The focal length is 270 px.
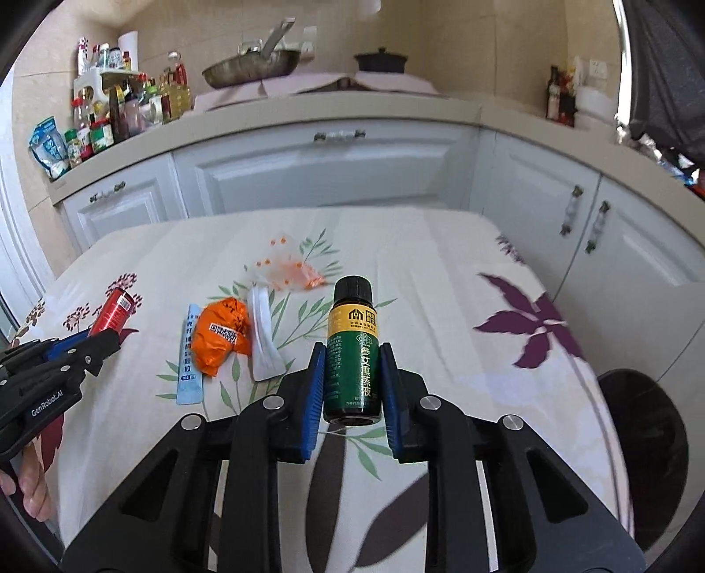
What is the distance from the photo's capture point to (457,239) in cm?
32.1

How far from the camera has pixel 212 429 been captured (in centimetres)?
6.7

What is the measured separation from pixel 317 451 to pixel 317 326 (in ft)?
0.33

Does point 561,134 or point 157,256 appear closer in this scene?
point 157,256

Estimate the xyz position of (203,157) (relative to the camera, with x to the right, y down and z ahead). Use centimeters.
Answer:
(-34.0, -28.7, 49.8)

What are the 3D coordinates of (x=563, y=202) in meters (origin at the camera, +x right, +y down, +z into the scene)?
(0.460, -0.181, 0.447)

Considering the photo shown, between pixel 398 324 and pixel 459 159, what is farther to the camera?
pixel 459 159

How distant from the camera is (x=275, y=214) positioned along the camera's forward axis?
0.39m

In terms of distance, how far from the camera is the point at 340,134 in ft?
1.80

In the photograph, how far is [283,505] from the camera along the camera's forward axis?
0.355 ft

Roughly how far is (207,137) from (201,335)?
511 mm

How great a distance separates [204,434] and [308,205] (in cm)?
64.0

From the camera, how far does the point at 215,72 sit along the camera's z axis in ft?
1.77

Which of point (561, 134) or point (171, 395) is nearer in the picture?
point (171, 395)

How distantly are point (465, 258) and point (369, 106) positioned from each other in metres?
0.45

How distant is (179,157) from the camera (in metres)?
0.47

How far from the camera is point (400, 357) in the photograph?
0.19 meters

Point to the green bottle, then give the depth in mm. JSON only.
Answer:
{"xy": [353, 353], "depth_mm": 106}
